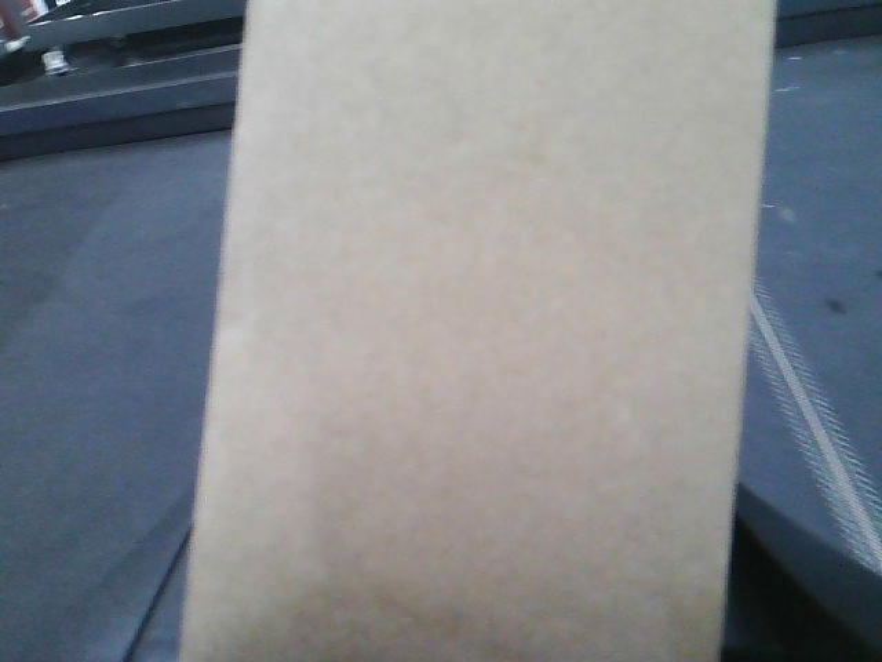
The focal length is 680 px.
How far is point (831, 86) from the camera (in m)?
0.82
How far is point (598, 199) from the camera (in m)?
0.07
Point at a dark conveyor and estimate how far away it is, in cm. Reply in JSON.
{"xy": [97, 344], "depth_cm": 64.6}
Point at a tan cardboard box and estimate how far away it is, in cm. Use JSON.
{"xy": [483, 333], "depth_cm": 7.3}
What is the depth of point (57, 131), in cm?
109.3
